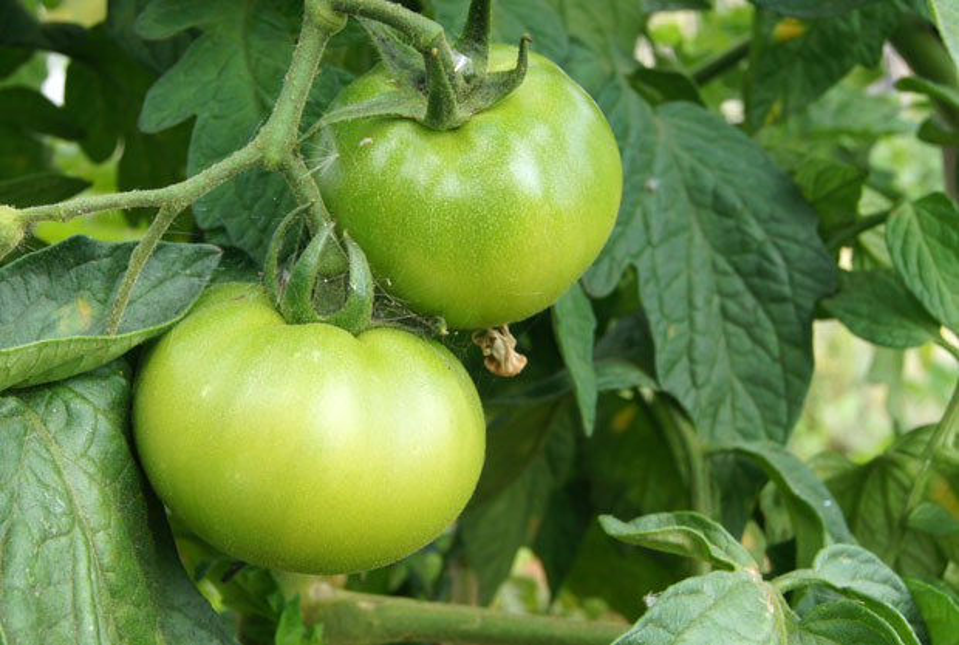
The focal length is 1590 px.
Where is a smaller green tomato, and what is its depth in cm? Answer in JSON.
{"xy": [307, 436], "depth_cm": 29.5}
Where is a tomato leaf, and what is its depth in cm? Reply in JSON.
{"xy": [715, 266], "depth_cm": 44.1}
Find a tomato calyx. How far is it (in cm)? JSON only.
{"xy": [320, 280], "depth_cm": 32.4}
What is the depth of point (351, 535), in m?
0.303
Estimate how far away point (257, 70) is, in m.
0.391
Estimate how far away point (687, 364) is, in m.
0.428
